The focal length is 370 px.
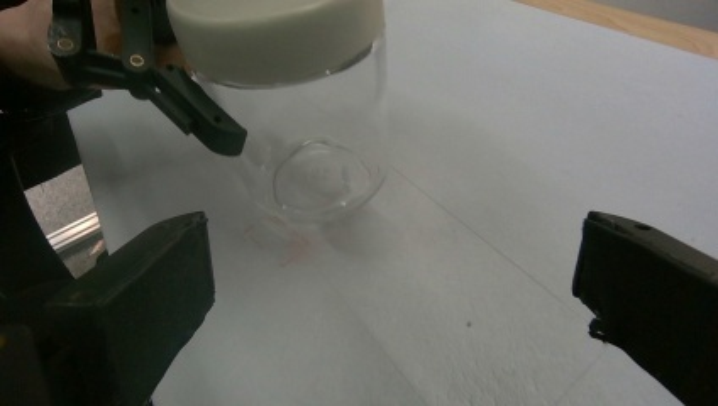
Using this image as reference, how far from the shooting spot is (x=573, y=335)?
0.188m

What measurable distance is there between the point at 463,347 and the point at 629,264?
5.21 inches

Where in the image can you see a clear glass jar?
[317, 141]

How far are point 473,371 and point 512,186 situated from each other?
0.432ft

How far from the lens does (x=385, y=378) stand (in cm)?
18.5

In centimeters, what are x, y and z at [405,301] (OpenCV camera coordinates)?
(2.7, 5.7, 21.0)

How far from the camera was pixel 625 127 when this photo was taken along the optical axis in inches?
11.19

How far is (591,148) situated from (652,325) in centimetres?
24.6

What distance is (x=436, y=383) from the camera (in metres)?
0.181

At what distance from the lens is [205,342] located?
0.206 meters

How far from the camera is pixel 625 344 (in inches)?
2.97

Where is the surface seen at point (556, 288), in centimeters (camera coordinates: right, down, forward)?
(11.1, 4.8, 20.6)

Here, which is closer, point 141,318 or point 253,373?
point 141,318

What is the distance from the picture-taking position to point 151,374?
64mm

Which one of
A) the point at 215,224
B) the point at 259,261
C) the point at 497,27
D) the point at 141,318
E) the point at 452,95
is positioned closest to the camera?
the point at 141,318

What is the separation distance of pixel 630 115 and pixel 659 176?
6.8 cm

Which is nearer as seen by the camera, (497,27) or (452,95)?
(452,95)

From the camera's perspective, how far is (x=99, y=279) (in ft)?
0.198
